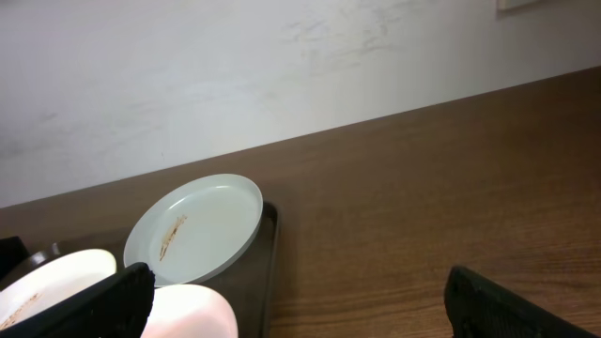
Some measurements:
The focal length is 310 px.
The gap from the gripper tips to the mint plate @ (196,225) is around 35.2 cm.
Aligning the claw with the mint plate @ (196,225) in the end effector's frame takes 14.0 cm left and 17.4 cm down.
